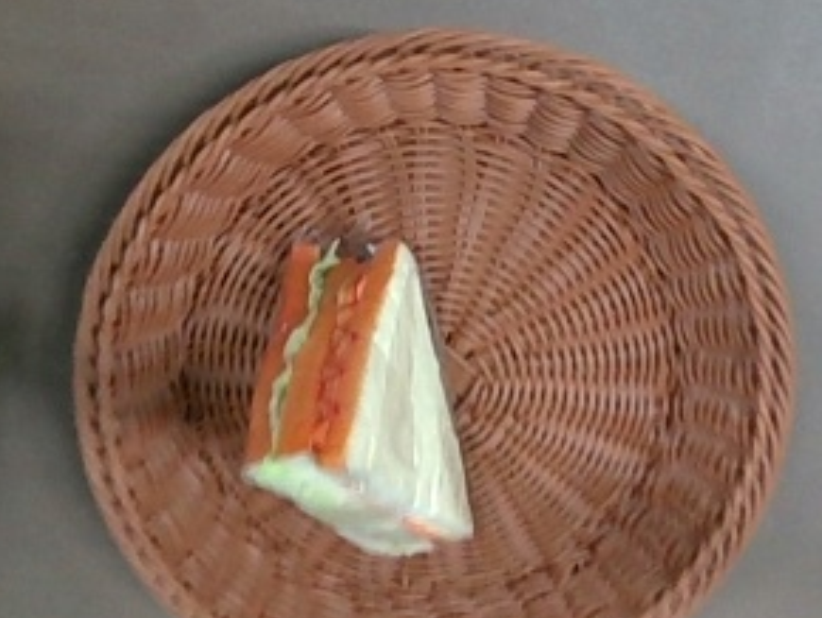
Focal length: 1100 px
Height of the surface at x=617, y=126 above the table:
3.9 cm
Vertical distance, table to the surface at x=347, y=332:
8.1 cm
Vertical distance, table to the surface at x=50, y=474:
0.0 cm
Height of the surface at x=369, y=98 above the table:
2.8 cm
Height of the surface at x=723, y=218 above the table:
5.1 cm
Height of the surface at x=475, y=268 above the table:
1.8 cm
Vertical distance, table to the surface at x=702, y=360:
2.1 cm
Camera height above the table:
47.4 cm
